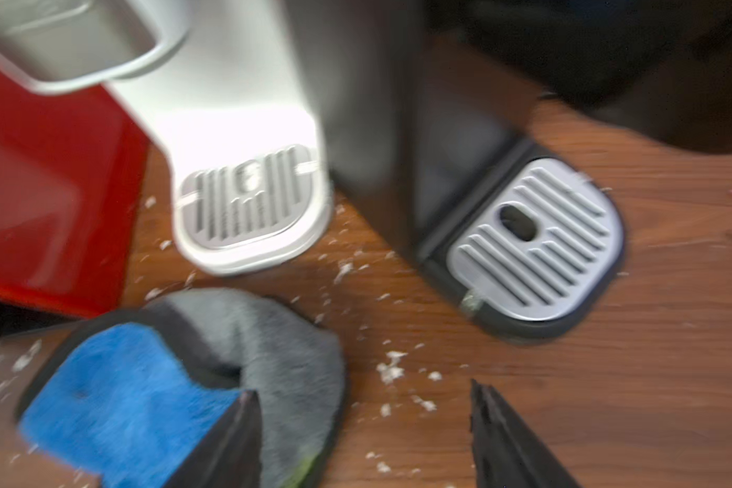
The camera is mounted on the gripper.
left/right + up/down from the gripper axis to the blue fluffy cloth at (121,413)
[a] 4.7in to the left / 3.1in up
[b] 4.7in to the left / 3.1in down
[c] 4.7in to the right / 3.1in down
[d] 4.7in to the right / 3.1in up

[b] 4.7in to the left / 3.1in down

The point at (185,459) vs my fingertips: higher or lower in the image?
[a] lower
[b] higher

[a] lower

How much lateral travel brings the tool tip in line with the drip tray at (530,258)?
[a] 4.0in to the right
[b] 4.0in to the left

[a] 4.0in to the right

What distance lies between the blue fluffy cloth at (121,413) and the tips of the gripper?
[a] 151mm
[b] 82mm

[a] 151mm

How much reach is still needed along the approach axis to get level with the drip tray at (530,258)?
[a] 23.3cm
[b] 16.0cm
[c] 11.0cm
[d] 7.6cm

[c] 11.0cm

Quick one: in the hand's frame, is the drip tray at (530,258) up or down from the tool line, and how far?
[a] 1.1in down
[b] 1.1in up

[a] 1.1in down

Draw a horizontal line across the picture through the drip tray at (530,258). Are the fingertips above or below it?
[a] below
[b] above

[a] below

